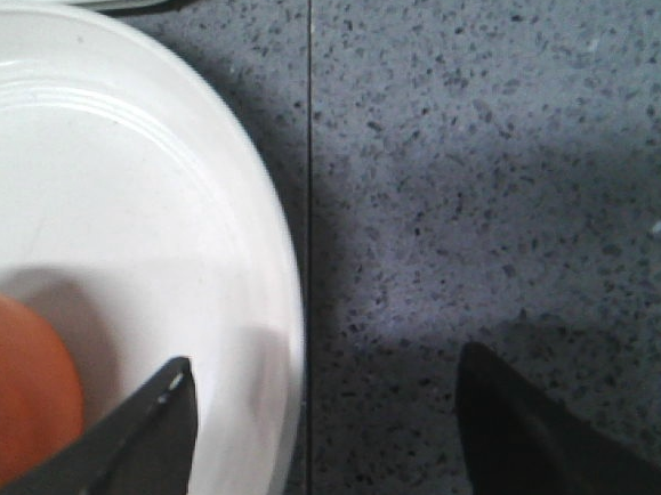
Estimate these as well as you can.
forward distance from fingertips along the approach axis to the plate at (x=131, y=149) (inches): 2.6
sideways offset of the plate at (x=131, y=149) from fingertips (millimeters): left by 60
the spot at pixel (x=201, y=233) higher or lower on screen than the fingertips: higher
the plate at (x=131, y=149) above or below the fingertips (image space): above
